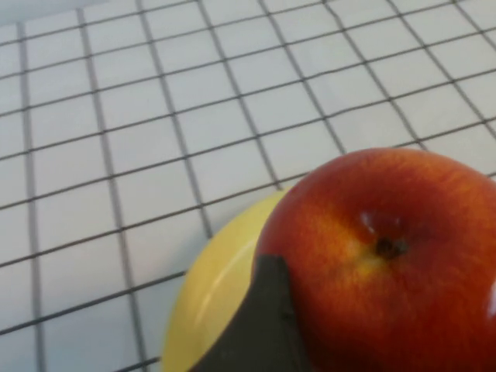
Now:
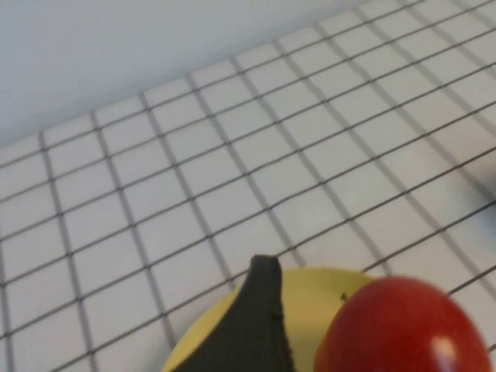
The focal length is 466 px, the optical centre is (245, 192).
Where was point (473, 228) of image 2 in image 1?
out of view
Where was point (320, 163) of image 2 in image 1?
[385, 75]
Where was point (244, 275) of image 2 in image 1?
[284, 185]
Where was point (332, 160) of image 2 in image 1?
[399, 75]
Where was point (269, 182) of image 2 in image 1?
[323, 89]
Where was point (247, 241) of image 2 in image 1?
[291, 149]
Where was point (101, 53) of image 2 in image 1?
out of view
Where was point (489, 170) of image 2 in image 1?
out of view
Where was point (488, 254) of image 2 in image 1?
out of view
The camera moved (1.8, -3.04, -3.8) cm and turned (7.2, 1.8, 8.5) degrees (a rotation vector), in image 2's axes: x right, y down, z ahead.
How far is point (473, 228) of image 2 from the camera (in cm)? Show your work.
In image 1: out of view, so can't triangulate
Estimated depth ≈ 33.9 cm
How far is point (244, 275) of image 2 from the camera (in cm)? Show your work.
In image 1: (284, 185)
Lens distortion: small
Corrected for the turn = (284, 185) rotated by (-7.2, -1.8, -8.5) degrees = (272, 239)
Shift in y = 239 - 275 = -36 px
Pixels from centre = 239 - 192 = 47 px
Depth = (focal length × move down - pixels from centre × move ahead) / shift = (466 × (-3.04) - 47 × (-3.8)) / (-36) = (-1416.64 - (-178.6)) / (-36) = -1238.04 / (-36) = 34.4 cm
